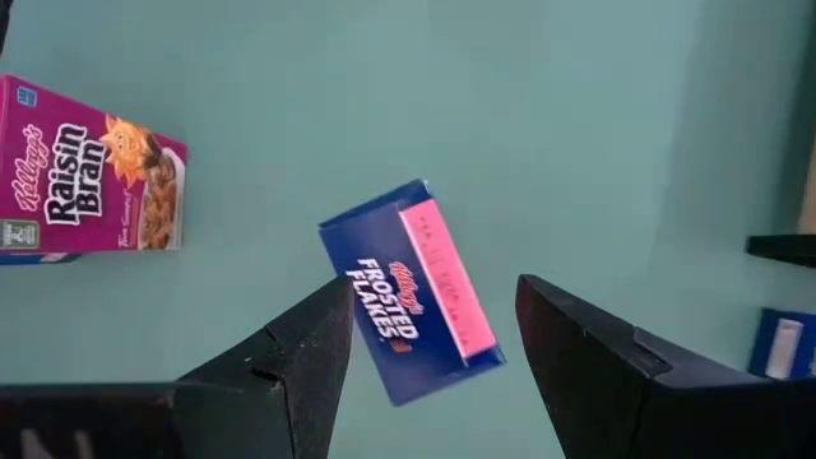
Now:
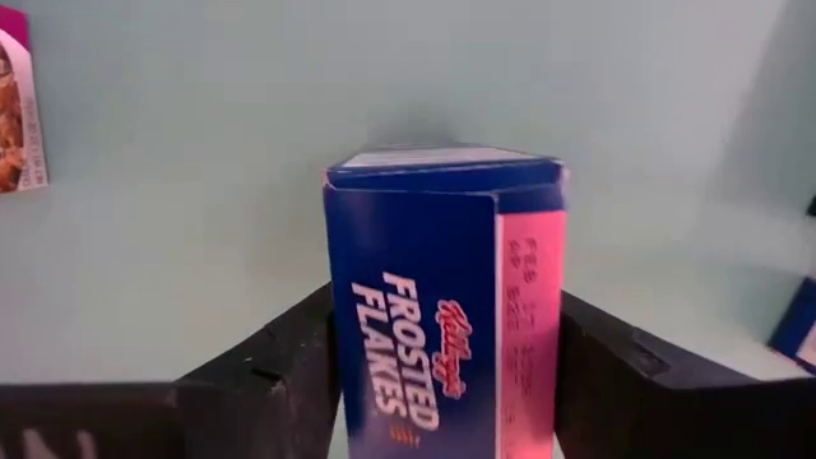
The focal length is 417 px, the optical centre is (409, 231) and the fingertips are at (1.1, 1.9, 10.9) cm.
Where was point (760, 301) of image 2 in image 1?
[730, 329]
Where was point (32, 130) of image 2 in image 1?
[179, 213]
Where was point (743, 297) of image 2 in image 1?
[715, 326]
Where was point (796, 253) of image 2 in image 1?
[747, 286]
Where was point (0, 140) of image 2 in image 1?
[164, 217]
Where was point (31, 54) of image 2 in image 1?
[186, 168]
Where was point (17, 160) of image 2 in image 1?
[168, 230]
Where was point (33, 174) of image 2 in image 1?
[175, 240]
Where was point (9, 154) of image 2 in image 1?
[165, 226]
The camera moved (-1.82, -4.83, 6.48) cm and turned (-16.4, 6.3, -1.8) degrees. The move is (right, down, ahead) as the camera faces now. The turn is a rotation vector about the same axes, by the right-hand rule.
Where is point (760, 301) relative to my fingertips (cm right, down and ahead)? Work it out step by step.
Same point in image 1: (730, 329)
Lens distortion: small
Corrected for the turn = (730, 329) rotated by (16.4, -6.3, 1.8) degrees = (654, 214)
Disparity in x = 654 - 760 = -106 px
Pixels from centre = 654 - 409 = 245 px
Depth = (focal length * move right - pixels from centre * move ahead) / disparity = (417 * (-1.82) - 245 * 6.48) / (-106) = (-758.94 - 1587.6) / (-106) = -2346.54 / (-106) = 22.1 cm
Right of the camera ≈ 18.9 cm
Down from the camera ≈ 3.8 cm
From the fingertips = (right, down, depth) - fingertips = (18.9, 3.8, 22.1) - (1.1, 1.9, 10.9) = (17.8, 1.9, 11.2) cm
Between the fingers? no
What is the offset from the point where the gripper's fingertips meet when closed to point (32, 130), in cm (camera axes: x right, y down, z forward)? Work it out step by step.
Same point in image 1: (179, 213)
Lens distortion: small
Corrected for the turn = (179, 213) rotated by (16.4, -6.3, 1.8) degrees = (101, 73)
Disparity in x = 101 - 32 = 69 px
Pixels from centre = 101 - 409 = -308 px
Depth = (focal length * move right - pixels from centre * move ahead) / disparity = (417 * (-1.82) - (-308) * 6.48) / 69 = (-758.94 - (-1995.84)) / 69 = 1236.9 / 69 = 17.9 cm
Right of the camera ≈ -16.4 cm
Down from the camera ≈ -4.4 cm
From the fingertips = (right, down, depth) - fingertips = (-16.4, -4.4, 17.9) - (1.1, 1.9, 10.9) = (-17.5, -6.3, 7.0) cm
Between the fingers? no
